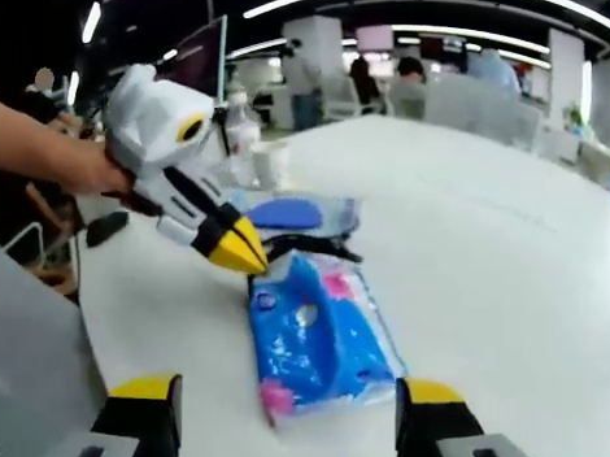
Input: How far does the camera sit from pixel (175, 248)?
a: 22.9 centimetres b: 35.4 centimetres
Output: b: 35.4 centimetres
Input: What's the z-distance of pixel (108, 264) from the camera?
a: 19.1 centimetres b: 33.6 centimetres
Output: b: 33.6 centimetres
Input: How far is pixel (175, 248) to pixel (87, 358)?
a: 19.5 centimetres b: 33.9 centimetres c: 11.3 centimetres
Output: a: 19.5 centimetres
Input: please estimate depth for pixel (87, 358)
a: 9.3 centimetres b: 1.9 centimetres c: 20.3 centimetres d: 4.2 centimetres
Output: c: 20.3 centimetres
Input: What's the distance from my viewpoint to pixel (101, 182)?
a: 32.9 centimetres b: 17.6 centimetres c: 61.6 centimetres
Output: b: 17.6 centimetres
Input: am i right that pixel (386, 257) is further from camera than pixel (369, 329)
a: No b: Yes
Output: b: Yes
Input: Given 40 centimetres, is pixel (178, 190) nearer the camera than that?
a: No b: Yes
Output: b: Yes
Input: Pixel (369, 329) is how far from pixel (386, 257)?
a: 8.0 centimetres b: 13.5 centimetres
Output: b: 13.5 centimetres
